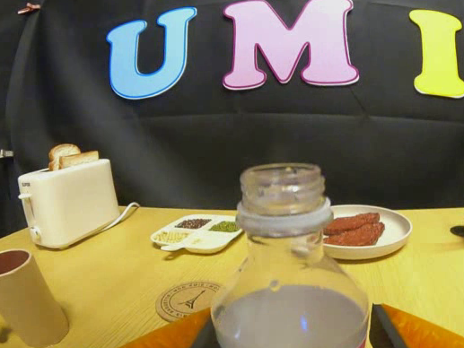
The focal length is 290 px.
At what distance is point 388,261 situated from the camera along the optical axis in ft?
1.110

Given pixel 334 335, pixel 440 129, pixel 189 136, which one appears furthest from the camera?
pixel 189 136

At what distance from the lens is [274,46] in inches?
27.22

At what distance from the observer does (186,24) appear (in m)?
0.756

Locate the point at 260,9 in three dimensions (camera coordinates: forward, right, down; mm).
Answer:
(688, 46, -517)

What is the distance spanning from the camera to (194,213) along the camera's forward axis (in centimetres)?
68.8

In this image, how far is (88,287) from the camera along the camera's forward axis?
0.354 m

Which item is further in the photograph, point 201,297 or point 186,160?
point 186,160

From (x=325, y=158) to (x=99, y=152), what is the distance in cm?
70.1

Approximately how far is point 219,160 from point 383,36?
56.9cm

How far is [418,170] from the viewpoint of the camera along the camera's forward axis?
624 mm

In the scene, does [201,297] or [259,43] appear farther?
[259,43]

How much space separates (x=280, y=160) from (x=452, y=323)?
0.586 m

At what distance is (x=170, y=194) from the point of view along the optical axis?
83.6 centimetres

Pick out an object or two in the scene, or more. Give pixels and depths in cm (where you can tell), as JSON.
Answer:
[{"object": "round cork coaster", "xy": [186, 300], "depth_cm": 30.1}, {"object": "clear plastic bottle", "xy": [293, 322]}]

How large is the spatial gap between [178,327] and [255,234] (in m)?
0.071

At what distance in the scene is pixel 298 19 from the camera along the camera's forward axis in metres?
0.663

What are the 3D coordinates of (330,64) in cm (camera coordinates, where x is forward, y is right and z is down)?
(65.6, 22.9, -31.6)
